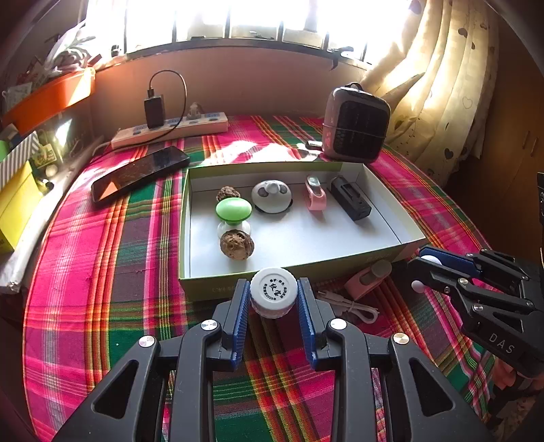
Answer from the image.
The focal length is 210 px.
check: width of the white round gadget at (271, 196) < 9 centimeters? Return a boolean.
true

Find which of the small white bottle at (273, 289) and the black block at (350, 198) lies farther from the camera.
the black block

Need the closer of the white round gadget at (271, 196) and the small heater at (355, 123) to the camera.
the white round gadget

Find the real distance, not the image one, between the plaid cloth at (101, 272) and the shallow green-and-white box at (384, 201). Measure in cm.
roughly 33.9 centimeters

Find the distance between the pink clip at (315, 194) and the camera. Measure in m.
roughly 0.231 meters

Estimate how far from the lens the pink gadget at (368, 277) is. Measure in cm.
roughly 16.6 centimeters

